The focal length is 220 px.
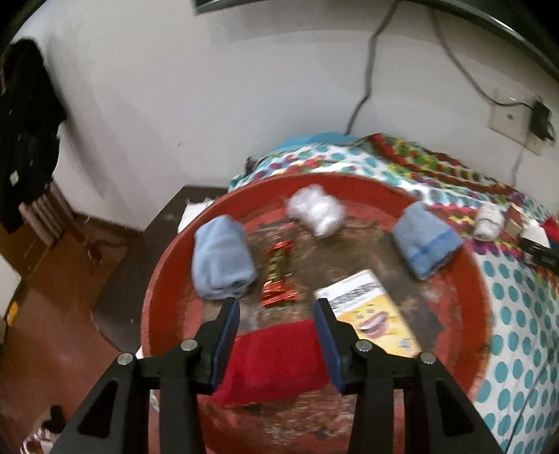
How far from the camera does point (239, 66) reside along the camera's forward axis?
35.5 centimetres

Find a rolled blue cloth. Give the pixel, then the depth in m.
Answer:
[222, 258], 0.188 m

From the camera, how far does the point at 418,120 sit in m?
0.313

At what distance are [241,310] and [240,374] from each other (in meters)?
0.084

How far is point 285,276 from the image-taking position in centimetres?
20.7

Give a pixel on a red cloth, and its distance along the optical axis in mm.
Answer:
(273, 359), 119 mm

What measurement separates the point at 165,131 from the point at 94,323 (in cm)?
53.9

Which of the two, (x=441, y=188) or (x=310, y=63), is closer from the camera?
(x=441, y=188)

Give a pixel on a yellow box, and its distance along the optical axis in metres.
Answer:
(374,315), 0.147 metres

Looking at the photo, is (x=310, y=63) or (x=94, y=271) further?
(x=94, y=271)

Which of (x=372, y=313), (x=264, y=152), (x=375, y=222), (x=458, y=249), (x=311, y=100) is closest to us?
(x=372, y=313)

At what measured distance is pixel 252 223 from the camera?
27.5 cm

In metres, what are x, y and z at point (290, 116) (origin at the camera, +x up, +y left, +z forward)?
(0.224, -0.022, 0.407)

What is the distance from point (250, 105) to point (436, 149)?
0.386 metres

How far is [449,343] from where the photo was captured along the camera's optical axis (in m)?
0.138

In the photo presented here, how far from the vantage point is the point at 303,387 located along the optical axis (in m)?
0.115

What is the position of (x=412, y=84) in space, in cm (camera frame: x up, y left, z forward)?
(25.0, -22.8, 27.2)

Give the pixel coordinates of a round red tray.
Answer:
[471, 283]

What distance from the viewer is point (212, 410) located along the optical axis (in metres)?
0.127

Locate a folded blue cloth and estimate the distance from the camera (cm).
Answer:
(424,240), 18.2 cm

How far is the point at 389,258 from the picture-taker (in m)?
0.217

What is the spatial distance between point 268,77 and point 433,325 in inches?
18.21

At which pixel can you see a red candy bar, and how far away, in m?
(278, 279), 0.196 m
